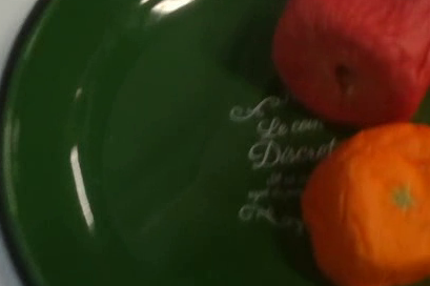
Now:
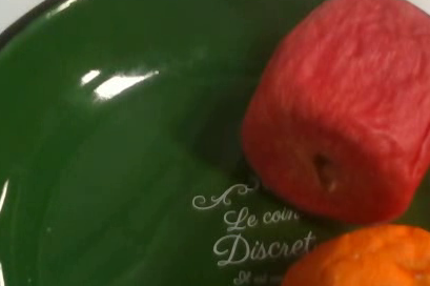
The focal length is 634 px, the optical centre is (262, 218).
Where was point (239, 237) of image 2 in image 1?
[271, 142]
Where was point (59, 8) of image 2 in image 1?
out of view
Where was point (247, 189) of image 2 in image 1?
[278, 101]
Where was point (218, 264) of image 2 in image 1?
[253, 166]
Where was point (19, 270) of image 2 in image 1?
[87, 170]
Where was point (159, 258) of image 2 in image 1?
[202, 160]
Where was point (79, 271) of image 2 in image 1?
[136, 171]
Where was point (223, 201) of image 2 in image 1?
[257, 111]
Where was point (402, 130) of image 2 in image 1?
[410, 38]
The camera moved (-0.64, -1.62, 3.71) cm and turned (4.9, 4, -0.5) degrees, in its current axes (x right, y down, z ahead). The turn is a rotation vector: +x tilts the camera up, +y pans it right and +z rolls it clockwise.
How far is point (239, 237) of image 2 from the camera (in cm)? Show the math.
Match in image 1: (271, 142)
Lens distortion: small
Without the rotation = (271, 142) rotated by (-4.9, -4, 0.5) degrees = (227, 196)
Shift in y = 196 - 237 = -41 px
Pixels from centre = 196 - 218 = -22 px
Depth = (focal length × move down - pixels from centre × move ahead) / shift = (634 × (-1.62) - (-22) × 3.71) / (-41) = (-1027.08 - (-81.62)) / (-41) = -945.46 / (-41) = 23.1 cm
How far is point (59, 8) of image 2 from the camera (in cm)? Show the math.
Match in image 1: out of view, so can't triangulate
Estimated depth ≈ 22.7 cm
